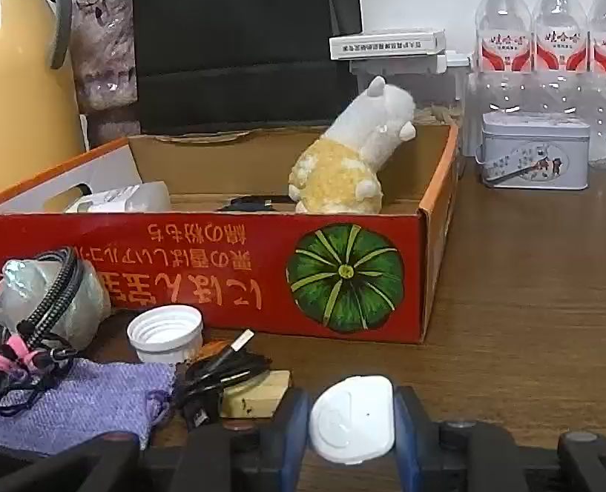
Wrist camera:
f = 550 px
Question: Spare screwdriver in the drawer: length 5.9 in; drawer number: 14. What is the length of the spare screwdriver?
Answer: The spare screwdriver is 5.9 in long.

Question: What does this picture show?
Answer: A gripper holds a small white rounded object over a wooden table, with a red cardboard box containing a plush toy behind it and various small items around.

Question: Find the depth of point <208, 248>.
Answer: Depth: 28.8 cm.

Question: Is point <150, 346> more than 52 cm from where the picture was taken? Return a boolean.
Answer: False

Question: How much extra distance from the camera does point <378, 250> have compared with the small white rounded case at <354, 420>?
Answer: By about 12.8 cm.

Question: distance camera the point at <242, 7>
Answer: About 55.7 cm.

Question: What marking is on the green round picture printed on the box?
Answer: Yellowish lines radiating from the center

